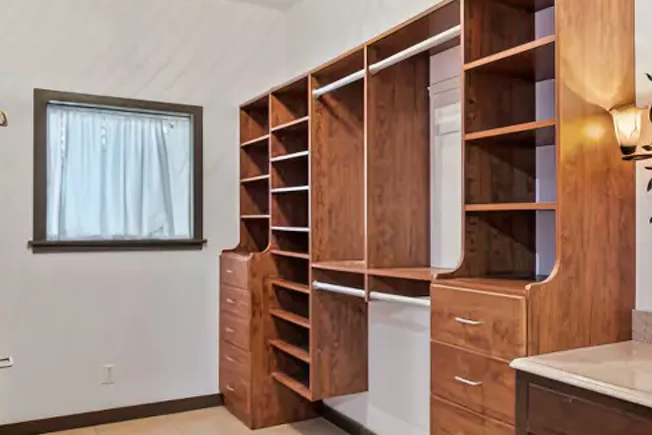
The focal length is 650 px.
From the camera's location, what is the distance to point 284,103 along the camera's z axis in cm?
460

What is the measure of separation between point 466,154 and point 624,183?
61 cm

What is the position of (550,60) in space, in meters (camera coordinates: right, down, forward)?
(0.83, -0.58, 2.33)

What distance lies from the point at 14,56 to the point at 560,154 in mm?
3800

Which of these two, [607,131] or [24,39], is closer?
[607,131]

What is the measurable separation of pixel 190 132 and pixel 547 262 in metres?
3.18

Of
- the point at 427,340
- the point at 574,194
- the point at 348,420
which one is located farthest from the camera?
the point at 348,420

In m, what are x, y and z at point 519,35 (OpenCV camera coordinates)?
(0.79, -0.74, 2.58)

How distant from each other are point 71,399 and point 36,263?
3.05 feet

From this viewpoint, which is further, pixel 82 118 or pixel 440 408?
pixel 82 118

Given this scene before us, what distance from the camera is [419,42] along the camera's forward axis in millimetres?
3139

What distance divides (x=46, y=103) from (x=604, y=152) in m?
3.74

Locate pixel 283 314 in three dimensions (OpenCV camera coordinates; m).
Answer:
(-0.26, 0.63, 4.36)

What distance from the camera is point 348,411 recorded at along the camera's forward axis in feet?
13.9

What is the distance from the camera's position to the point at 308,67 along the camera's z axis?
489cm

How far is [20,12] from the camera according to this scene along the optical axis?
15.1 feet

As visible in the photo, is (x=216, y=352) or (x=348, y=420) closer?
(x=348, y=420)

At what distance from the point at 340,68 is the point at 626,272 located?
2072 millimetres

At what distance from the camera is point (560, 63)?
6.81 ft

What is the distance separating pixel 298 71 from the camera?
16.8ft

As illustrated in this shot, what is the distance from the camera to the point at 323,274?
12.9 ft

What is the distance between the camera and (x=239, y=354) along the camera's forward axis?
15.2 ft

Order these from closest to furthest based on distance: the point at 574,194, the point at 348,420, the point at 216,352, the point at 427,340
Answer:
1. the point at 574,194
2. the point at 427,340
3. the point at 348,420
4. the point at 216,352
